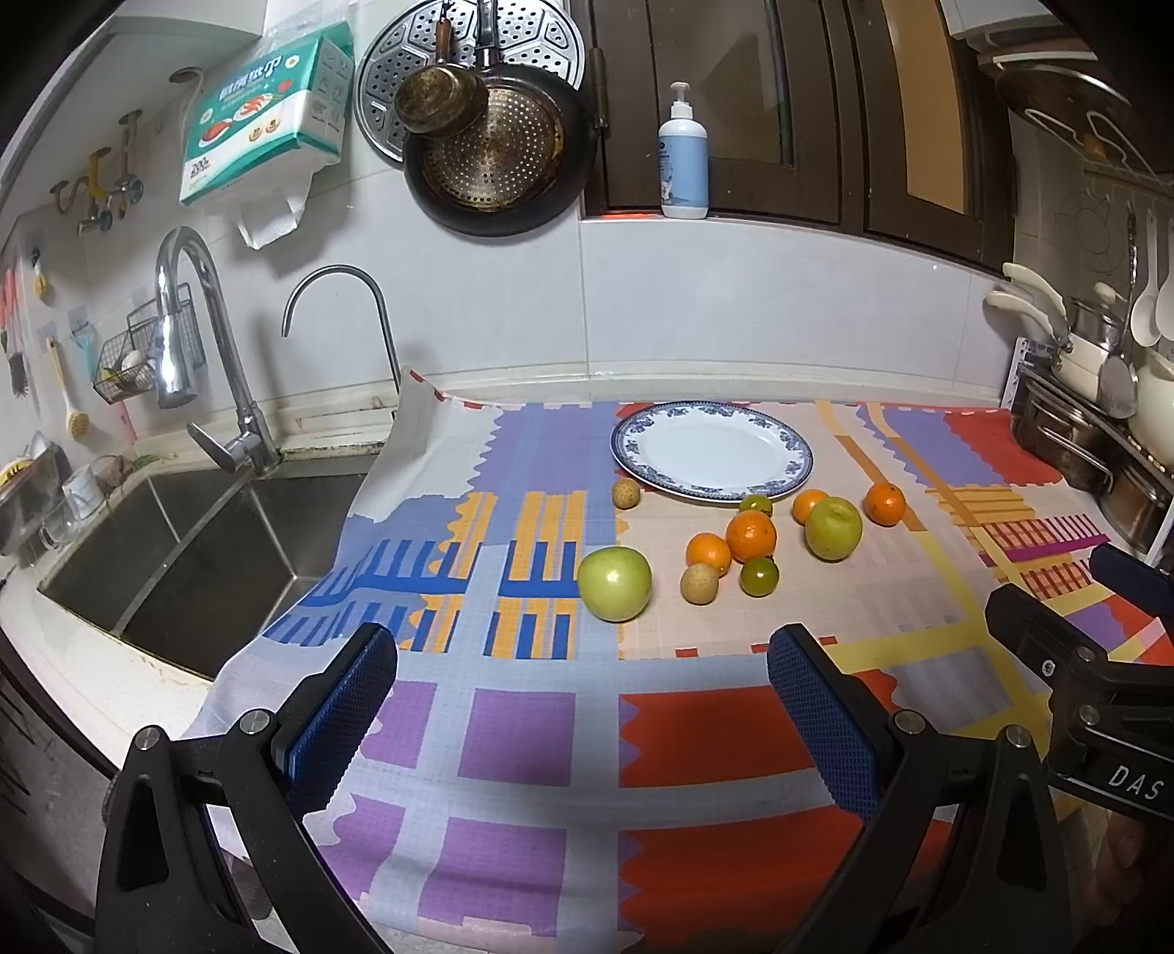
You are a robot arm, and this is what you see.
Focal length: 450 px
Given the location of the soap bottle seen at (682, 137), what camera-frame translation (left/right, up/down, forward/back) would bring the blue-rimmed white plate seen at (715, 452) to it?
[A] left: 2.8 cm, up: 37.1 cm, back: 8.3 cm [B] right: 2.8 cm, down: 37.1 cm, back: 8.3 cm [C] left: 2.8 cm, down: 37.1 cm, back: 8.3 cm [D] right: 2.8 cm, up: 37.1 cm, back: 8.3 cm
[A]
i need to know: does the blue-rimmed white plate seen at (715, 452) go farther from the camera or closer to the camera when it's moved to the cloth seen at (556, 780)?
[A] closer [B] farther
[A]
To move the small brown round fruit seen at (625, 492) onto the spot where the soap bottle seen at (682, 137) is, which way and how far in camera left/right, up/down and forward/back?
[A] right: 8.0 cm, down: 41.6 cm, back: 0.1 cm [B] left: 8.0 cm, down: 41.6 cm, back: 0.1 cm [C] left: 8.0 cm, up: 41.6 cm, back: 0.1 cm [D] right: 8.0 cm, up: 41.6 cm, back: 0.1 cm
[D]
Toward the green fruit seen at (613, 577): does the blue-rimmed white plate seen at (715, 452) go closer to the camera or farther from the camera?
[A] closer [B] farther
[A]
